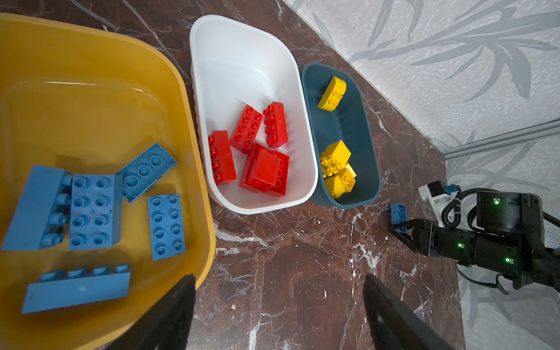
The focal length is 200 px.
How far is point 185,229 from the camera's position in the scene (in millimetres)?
238

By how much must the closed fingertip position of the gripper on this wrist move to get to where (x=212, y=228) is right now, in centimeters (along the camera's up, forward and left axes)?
(-0.1, 10.7, 6.7)

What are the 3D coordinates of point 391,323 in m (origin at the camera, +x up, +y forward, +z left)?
(-0.050, 0.071, -0.041)

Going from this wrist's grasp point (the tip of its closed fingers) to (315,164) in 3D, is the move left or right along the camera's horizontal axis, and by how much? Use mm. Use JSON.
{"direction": "right", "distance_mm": 56}

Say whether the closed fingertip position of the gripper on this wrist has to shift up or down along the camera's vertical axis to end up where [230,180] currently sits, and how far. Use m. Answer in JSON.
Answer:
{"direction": "up", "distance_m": 0.044}

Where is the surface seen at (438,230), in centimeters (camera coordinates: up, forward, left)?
(-10.6, 39.7, -32.3)

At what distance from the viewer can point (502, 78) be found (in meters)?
0.54

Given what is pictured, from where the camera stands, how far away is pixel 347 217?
0.41 m

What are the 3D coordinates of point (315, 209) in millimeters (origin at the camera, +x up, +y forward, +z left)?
(-61, 366, -68)

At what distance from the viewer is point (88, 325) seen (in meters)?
0.16

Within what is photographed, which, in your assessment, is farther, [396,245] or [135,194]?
[396,245]

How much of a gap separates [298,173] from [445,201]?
336 mm

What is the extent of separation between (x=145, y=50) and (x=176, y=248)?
19.7cm

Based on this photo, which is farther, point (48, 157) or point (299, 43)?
point (299, 43)

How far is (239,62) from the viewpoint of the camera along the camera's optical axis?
326mm

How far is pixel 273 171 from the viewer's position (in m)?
0.26

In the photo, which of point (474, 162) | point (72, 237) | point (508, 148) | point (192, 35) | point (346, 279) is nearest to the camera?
point (72, 237)

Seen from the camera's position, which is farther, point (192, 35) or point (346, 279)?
point (346, 279)

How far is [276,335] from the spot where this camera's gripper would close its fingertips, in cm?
24.8

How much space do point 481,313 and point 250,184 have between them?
0.85 meters

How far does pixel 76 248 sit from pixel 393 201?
595 mm

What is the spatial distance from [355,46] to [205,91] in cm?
45.1

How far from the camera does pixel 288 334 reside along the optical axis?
0.29 metres

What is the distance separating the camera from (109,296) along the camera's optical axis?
175 mm

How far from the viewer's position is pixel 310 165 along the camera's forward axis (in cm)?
30.2

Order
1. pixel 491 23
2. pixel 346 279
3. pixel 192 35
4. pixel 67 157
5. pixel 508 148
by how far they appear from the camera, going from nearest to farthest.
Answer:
pixel 67 157 < pixel 192 35 < pixel 346 279 < pixel 491 23 < pixel 508 148
